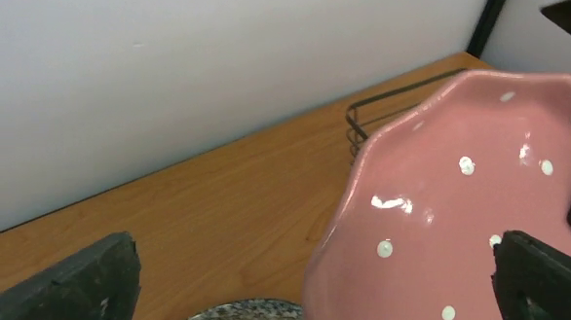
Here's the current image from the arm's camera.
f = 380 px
### Advance the TCP 0.03 metres along its approach direction: would it remain short of the plate at (x=492, y=159)? (yes/no)
yes

### With a tolerance of 0.031 metres, is the gripper pointed at the plate at (x=492, y=159)? (yes/no)
no

